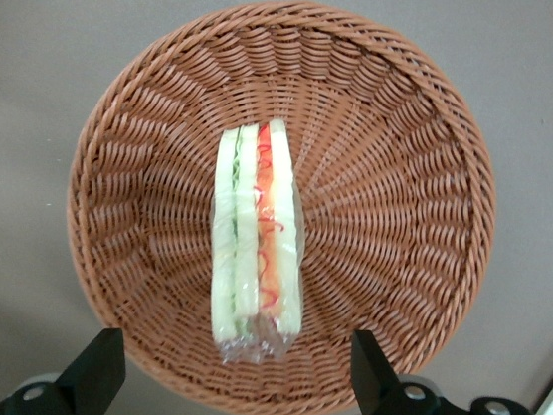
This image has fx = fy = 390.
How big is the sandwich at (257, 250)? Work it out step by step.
True span ≈ 14.7 cm
Edge pixels: (257, 123), (257, 362)
Apparent span = 362 - 123 = 239 px
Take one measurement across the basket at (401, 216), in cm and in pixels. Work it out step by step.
True span ≈ 28.9 cm
Edge pixels: (93, 306), (467, 110)
Apparent span = sqrt((467 - 93)^2 + (306 - 110)^2) = 422 px
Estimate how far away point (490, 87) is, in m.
0.296
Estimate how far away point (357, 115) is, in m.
0.288
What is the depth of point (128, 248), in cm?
30.1
